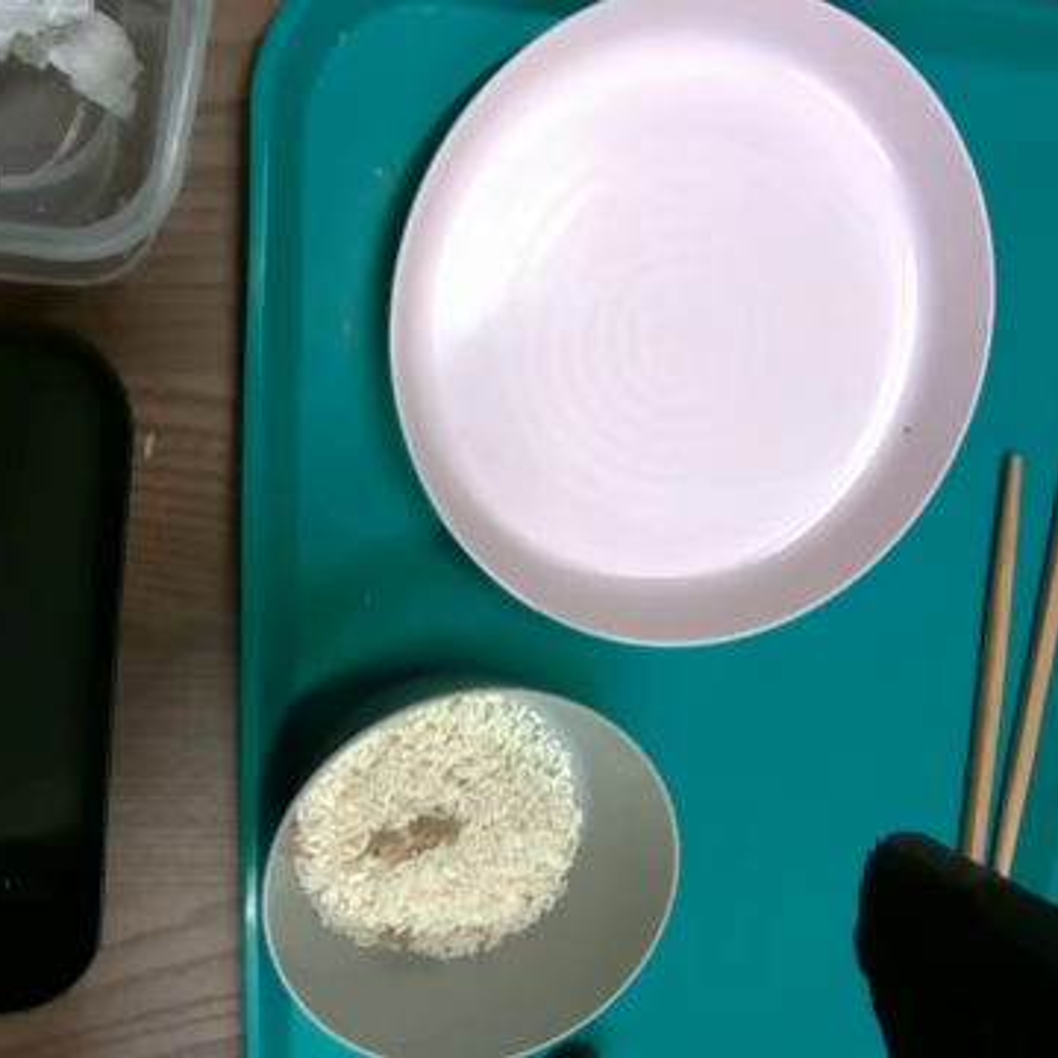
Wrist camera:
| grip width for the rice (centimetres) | 9.1 |
